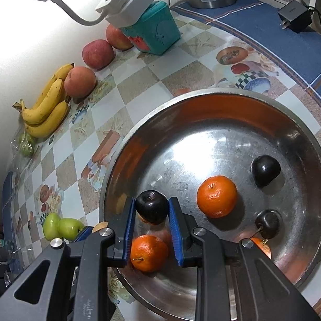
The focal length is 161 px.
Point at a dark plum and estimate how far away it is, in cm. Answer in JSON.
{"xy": [152, 207], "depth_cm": 11.1}
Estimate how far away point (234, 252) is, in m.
0.06
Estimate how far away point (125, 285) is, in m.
0.13
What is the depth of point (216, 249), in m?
0.06
